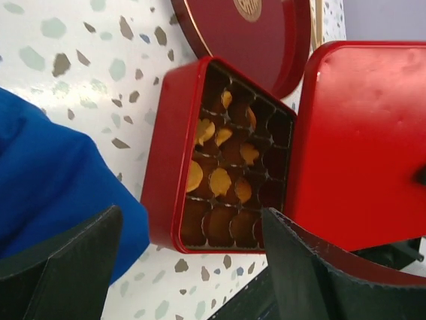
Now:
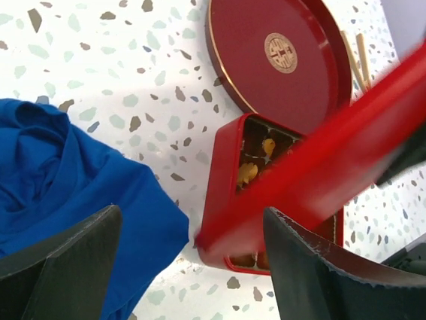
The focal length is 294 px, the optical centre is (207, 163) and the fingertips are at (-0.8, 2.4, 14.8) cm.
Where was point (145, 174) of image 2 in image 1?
[84, 147]
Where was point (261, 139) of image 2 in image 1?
[220, 91]
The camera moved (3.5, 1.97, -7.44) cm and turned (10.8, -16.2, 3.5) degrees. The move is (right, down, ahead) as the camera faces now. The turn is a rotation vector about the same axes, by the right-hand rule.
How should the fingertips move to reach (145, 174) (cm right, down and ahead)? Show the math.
Same point in image 1: (84, 147)
Lens distortion: small
Without the rotation = (84, 147) rotated by (-10.8, 16.2, -3.5) degrees = (174, 207)
Parallax in y = 207 − 174 = 33 px
Pixels from centre = 207 − 163 = 44 px
Depth = (focal length × move down − pixels from centre × move ahead) / parallax = (294 × 1.97 − 44 × (-7.44)) / 33 = (579.18 − (-327.36)) / 33 = 906.54 / 33 = 27.5 cm
Right of the camera = (x − centre x) × depth / focal length = (145 − 207) × 27.5 / 294 = -5.8 cm
Down from the camera = (y − centre y) × depth / focal length = (174 − 163) × 27.5 / 294 = 1.0 cm
From the fingertips = (right, down, depth) − fingertips = (-5.8, 1.0, 27.5) − (-0.8, 2.4, 14.8) = (-5.0, -1.4, 12.7) cm
Would the fingertips close on that exact spot? no
